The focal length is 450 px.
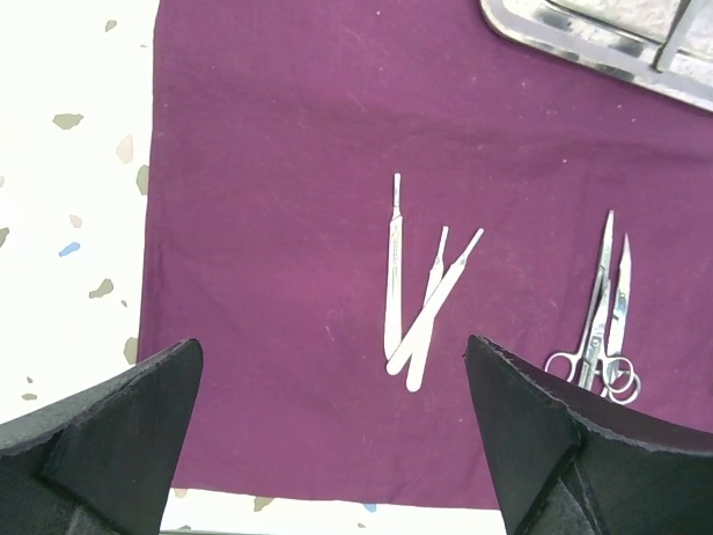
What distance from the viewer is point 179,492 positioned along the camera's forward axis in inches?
13.00

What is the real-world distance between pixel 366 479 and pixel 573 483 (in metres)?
0.295

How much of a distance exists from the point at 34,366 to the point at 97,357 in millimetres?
43

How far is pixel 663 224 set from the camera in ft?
1.124

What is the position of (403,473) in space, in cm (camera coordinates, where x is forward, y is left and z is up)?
(34.5, -3.6, -15.8)

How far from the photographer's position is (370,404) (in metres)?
0.336

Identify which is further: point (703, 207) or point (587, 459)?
point (703, 207)

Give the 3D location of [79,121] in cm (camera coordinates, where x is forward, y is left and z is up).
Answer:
(29.2, 18.1, 9.5)

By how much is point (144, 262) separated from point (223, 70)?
14.0cm

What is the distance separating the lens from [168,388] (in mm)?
121

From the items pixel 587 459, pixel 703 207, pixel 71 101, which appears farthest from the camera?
pixel 703 207

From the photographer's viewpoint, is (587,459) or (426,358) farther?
(426,358)

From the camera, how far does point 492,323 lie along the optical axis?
1.108 feet

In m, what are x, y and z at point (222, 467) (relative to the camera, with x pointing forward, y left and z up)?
(0.331, 0.099, -0.147)

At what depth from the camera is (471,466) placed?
0.350m

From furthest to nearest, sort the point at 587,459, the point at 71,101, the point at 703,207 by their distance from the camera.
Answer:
the point at 703,207 → the point at 71,101 → the point at 587,459

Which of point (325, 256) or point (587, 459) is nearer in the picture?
point (587, 459)

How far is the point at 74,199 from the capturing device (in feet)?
0.977

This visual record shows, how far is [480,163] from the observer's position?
322 millimetres

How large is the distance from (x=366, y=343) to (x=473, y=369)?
0.196m

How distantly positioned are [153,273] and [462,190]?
224 millimetres

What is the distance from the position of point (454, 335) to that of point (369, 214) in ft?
0.359

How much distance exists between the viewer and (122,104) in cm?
29.3
